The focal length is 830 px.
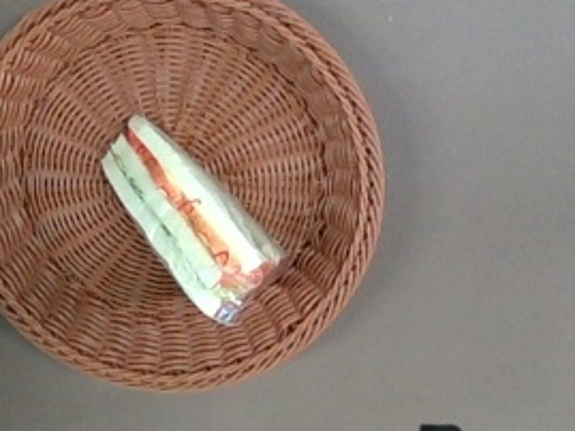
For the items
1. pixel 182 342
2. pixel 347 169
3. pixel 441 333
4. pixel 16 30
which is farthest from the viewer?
pixel 441 333

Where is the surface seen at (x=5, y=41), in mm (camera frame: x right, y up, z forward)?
(-184, 113, 524)

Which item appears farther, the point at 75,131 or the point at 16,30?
the point at 75,131

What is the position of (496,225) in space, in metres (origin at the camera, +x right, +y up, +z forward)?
(0.156, -0.006, 0.632)

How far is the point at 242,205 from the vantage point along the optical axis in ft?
1.984

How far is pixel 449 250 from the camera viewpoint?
63.7 centimetres

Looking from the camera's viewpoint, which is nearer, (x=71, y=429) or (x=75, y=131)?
(x=75, y=131)

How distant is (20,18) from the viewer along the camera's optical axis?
57.4cm

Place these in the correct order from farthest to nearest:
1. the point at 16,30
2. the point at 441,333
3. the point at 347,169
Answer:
the point at 441,333
the point at 347,169
the point at 16,30

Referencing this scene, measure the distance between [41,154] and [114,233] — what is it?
3.07 inches

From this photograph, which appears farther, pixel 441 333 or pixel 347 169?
pixel 441 333

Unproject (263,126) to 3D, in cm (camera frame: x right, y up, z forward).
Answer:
(-1.7, 6.3, 58.8)

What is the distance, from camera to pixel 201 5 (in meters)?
0.536

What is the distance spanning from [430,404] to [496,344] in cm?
7.1

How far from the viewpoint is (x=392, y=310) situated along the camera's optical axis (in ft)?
2.124

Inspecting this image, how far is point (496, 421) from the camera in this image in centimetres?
67.7

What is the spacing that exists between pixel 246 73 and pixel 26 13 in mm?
154

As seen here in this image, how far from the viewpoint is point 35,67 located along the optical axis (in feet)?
1.806

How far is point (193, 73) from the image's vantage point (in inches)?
22.62

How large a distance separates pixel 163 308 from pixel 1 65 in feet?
0.702

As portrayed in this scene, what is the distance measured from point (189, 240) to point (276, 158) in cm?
10.9

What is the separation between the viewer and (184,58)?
22.51 inches

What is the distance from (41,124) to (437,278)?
316mm
